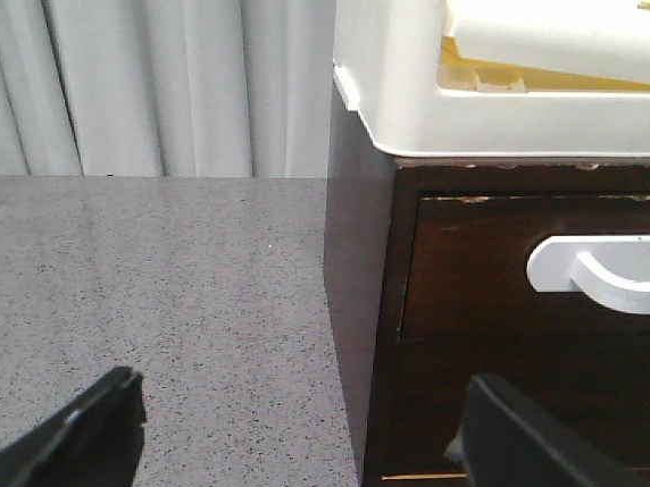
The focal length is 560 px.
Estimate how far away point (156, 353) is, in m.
0.45
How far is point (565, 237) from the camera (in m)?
0.26
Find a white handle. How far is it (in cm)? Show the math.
Location: (622, 271)
Opposite edges: (597, 236), (597, 302)
Span in the image = 302 - 236 = 66 px
Actual span ≈ 3.1 cm
Distance = focal length * actual span / span in the image = 560 * 3.1 / 66 = 26.3 cm
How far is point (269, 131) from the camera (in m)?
0.75
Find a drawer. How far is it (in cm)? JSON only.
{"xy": [468, 288], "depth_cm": 27.1}
